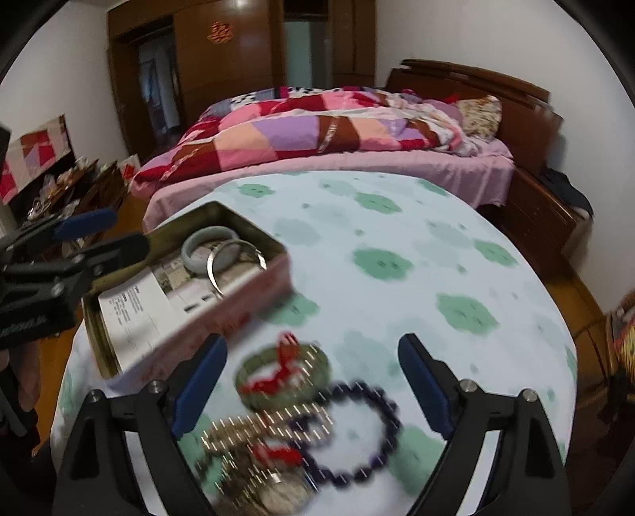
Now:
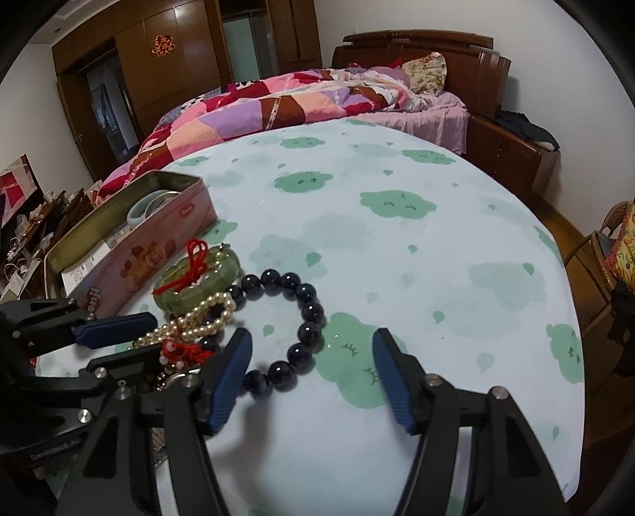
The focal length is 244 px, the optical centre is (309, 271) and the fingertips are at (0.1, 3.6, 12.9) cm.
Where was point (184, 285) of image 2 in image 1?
[275, 387]
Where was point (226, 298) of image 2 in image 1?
[323, 412]
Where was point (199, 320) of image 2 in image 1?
[290, 423]
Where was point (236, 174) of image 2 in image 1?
[310, 228]
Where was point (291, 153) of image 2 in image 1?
[368, 217]
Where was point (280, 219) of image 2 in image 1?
[363, 311]
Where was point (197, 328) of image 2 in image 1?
[289, 431]
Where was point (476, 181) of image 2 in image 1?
[531, 293]
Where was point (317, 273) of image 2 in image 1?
[398, 386]
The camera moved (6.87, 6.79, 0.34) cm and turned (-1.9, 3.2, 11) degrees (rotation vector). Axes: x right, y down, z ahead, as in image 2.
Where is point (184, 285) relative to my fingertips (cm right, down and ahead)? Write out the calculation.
In image 1: (275, 387)
Lens distortion: too large to triangulate
Depth by eye ≈ 15.5 cm
Right of the camera ≈ -8.8 cm
Down from the camera ≈ 1.0 cm
Offset = (right, down, depth) - fingertips = (-8.8, 1.0, 15.5) - (0.1, 3.6, 12.9) = (-8.9, -2.6, 2.6) cm
Between the fingers? no
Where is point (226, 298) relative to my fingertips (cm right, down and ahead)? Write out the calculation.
In image 1: (323, 412)
Lens distortion: too large to triangulate
Depth by eye ≈ 14.1 cm
Right of the camera ≈ -5.1 cm
Down from the camera ≈ 1.6 cm
Offset = (right, down, depth) - fingertips = (-5.1, 1.6, 14.1) - (0.1, 3.6, 12.9) = (-5.2, -2.0, 1.2) cm
Between the fingers? no
